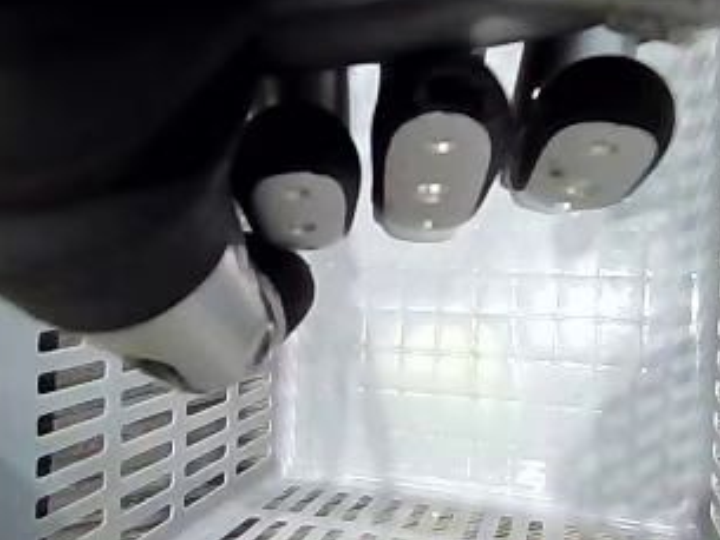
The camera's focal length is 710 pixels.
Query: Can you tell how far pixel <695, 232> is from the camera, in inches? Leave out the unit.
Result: 13.2
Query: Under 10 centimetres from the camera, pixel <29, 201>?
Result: Yes.
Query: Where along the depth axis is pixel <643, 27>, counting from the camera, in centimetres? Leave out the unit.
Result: 6.9
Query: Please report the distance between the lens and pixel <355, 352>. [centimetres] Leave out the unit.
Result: 38.9
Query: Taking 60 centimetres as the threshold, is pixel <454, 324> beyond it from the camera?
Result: No.
